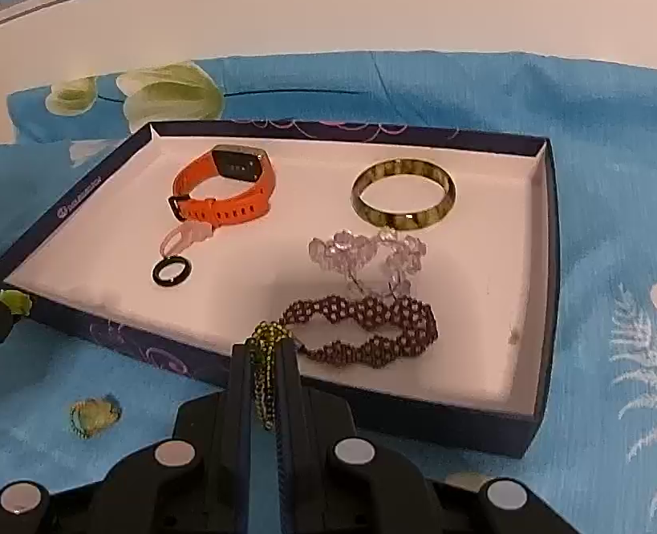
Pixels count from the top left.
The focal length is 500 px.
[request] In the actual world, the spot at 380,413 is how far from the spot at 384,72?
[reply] ~27.6 centimetres
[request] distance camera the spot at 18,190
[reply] That's 37.8 centimetres.
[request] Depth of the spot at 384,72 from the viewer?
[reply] Somewhere near 35.9 centimetres.
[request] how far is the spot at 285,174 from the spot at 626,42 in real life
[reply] 28.3 centimetres or so.
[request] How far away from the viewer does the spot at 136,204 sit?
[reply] Roughly 32.8 centimetres.
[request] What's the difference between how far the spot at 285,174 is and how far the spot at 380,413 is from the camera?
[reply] About 15.2 centimetres further away.
